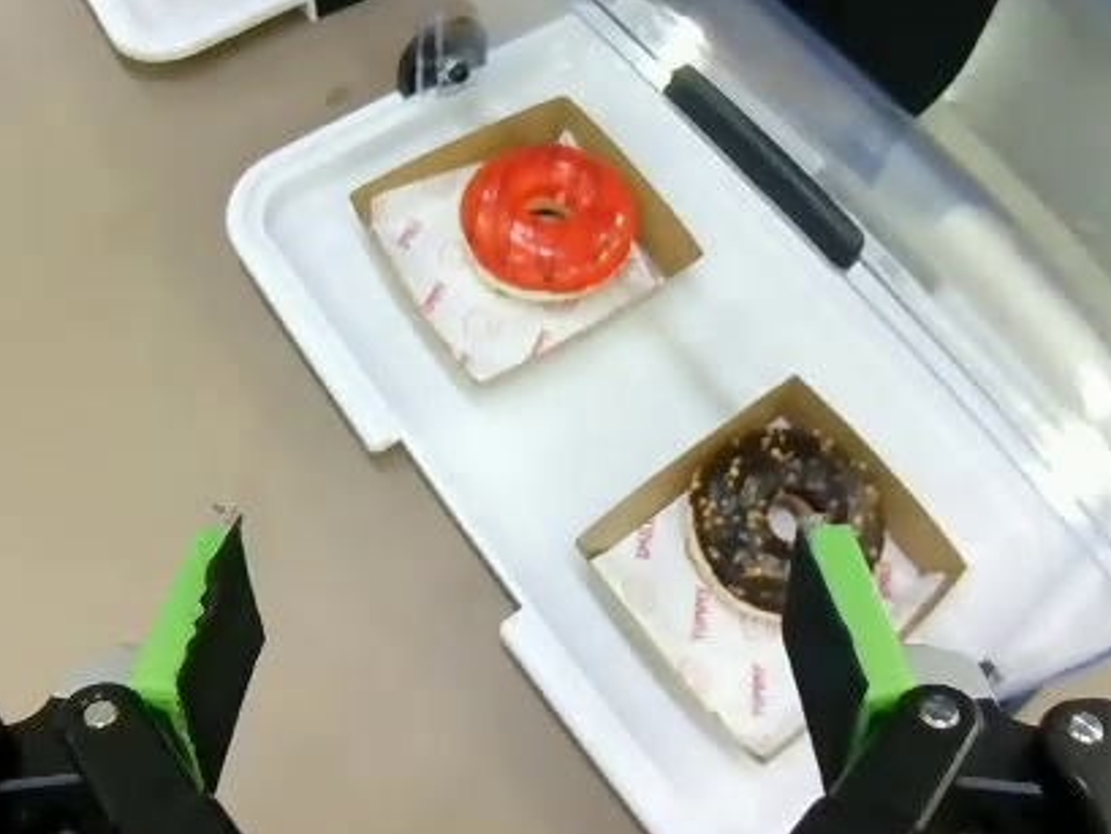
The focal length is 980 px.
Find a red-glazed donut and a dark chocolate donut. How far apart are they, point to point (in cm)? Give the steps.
Red-glazed donut: pixel (550, 215), depth: about 51.3 cm
Dark chocolate donut: pixel (767, 471), depth: about 43.6 cm
Gap in the image plane: about 15.5 cm
Depth gap = 51.3 - 43.6 = 7.7 cm
Straight-line distance = sqrt(gap in the image plane^2 + depth gap^2) = sqrt(15.5^2 + 7.7^2) = 17.3 cm
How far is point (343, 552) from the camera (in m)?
0.447
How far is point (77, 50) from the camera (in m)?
0.605
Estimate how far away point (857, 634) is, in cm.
10.7
